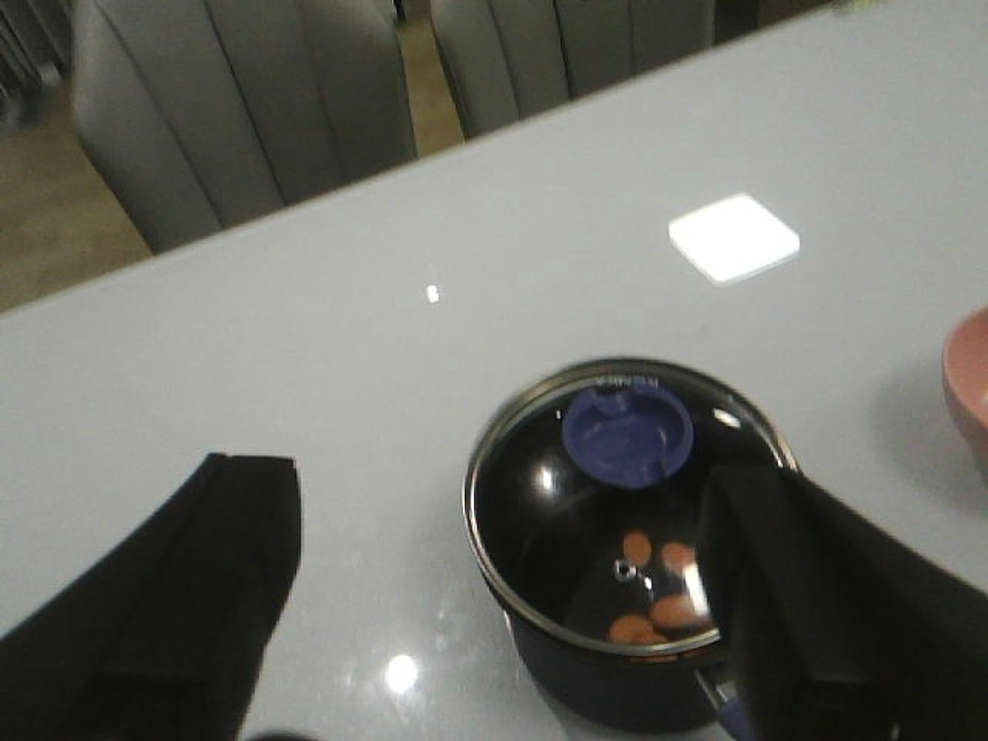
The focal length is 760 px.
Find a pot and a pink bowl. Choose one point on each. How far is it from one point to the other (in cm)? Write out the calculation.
Pot: at (588, 470), depth ≈ 34.7 cm
Pink bowl: at (965, 351), depth ≈ 46.2 cm
Gap in the image plane ≈ 24.7 cm
Depth gap = 46.2 − 34.7 = 11.5 cm
Total distance = √(gap in the image plane² + depth gap²) = √(24.7² + 11.5²) = 27.2 cm
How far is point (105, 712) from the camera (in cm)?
6.9
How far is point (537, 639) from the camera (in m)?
0.353
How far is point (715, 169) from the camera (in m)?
0.739
